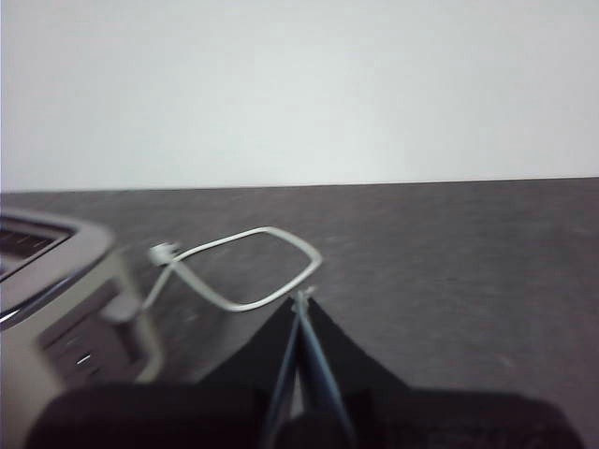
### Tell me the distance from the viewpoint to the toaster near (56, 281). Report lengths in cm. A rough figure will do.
33 cm

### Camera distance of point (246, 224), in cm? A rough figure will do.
73 cm

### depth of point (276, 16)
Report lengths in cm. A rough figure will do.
68 cm

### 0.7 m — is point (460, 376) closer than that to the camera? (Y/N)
Y

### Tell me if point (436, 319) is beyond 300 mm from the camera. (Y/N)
Y

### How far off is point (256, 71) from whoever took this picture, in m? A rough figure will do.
0.73 m

